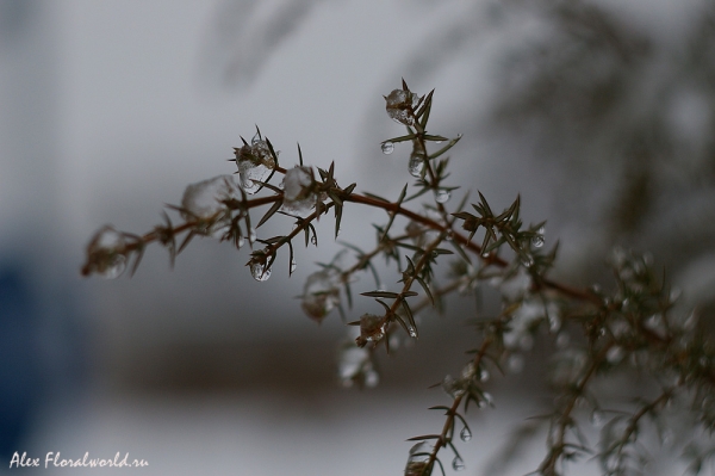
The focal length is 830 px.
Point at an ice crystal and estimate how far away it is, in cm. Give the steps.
Pixel: (209, 198)
Edge pixels: (184, 212), (235, 184)
Apparent size = √((235 − 184)² + (212 − 184)²) = 58 px
True size ≈ 1.2 cm
Distance = focal length × true size / apparent size = 830 × 1.2 / 58 = 17.2 cm
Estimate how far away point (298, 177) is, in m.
0.174
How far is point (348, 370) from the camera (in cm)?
24.0
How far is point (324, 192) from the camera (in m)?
0.181
